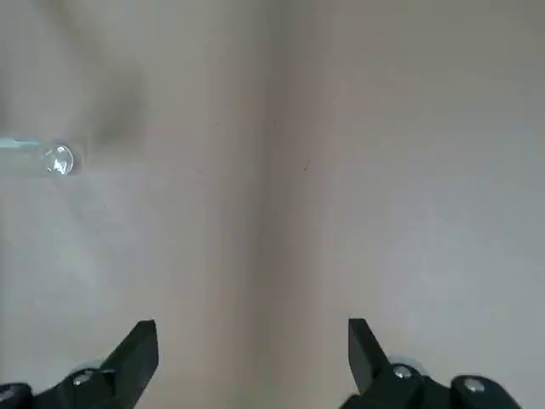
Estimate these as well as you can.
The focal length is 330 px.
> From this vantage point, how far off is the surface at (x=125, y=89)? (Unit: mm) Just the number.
592
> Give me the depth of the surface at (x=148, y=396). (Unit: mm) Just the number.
660
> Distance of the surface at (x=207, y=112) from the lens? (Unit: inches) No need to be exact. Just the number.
23
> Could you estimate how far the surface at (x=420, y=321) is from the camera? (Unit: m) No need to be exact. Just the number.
0.62
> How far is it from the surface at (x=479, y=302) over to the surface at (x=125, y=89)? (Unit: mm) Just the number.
764
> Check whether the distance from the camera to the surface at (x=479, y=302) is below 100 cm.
Yep
